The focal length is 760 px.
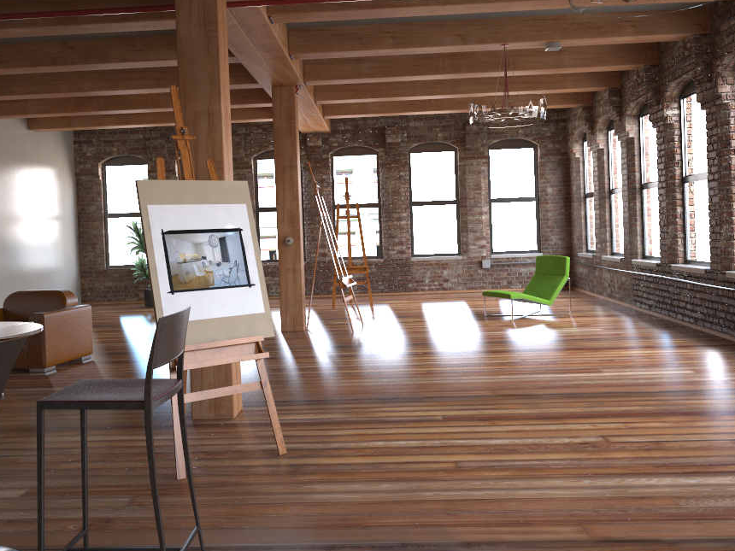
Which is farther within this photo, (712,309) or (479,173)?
(479,173)

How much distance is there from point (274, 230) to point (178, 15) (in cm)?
954

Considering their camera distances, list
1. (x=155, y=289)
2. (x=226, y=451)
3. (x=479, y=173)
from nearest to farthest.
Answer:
1. (x=155, y=289)
2. (x=226, y=451)
3. (x=479, y=173)

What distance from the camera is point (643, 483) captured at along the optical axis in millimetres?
3655

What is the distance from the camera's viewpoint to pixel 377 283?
46.9ft

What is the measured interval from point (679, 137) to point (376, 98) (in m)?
4.08

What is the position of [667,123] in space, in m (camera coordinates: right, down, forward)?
(3.61, -1.84, 9.18)

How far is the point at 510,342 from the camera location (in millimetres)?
8019

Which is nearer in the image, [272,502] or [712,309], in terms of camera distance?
[272,502]

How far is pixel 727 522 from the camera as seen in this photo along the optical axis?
125 inches

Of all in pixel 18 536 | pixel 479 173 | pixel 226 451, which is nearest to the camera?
pixel 18 536

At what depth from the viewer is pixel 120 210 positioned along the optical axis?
1452cm

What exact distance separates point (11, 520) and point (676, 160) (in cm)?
822

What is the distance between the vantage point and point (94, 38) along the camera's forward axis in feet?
25.9

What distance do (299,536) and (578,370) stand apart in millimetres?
3885

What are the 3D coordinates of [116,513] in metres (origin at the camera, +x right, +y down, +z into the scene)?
(-1.14, 1.08, 3.44)

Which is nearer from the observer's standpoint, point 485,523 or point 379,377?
point 485,523

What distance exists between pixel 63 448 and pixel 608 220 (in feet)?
31.7

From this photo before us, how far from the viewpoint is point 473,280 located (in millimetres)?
14270

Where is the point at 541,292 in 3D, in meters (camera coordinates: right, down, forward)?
(2.34, 0.23, 10.29)

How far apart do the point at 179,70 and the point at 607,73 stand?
748 centimetres

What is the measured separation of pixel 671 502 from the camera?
3397mm

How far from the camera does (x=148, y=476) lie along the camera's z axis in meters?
3.97
